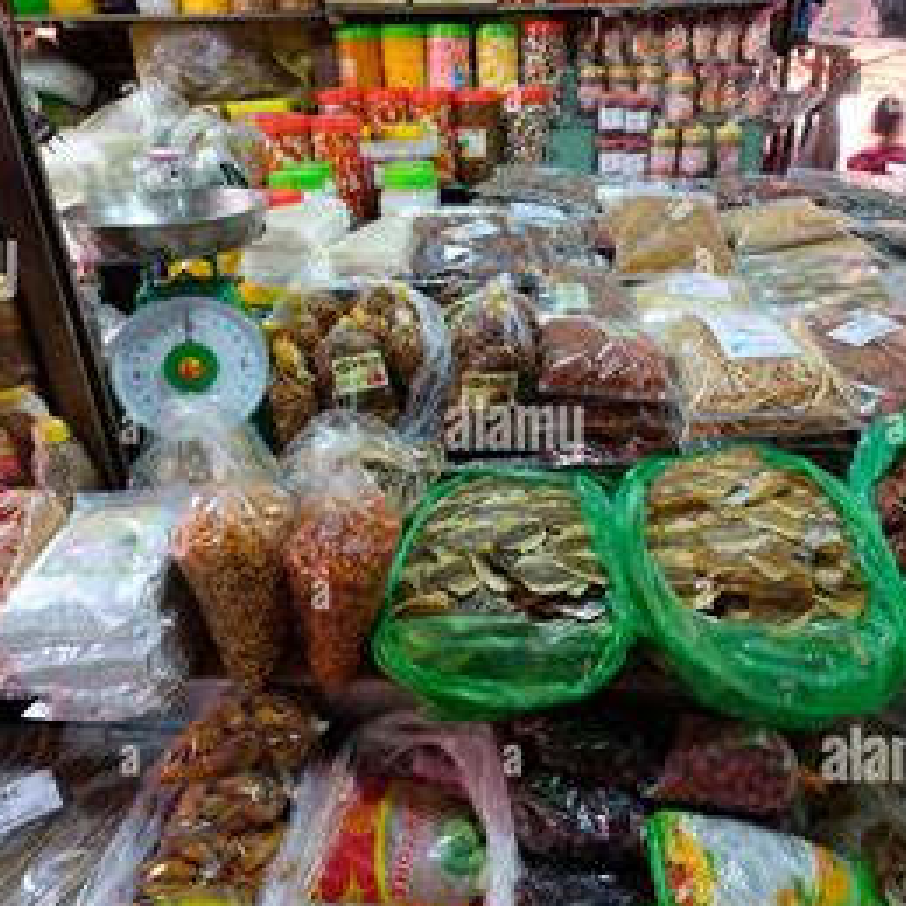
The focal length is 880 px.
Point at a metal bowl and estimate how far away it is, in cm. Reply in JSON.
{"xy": [166, 225], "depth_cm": 100.3}
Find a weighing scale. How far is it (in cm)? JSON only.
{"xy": [180, 299], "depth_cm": 103.2}
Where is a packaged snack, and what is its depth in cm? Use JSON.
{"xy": [774, 904], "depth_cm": 86.5}
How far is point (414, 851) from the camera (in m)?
0.998
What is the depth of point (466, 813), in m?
1.045
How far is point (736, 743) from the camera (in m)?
0.963
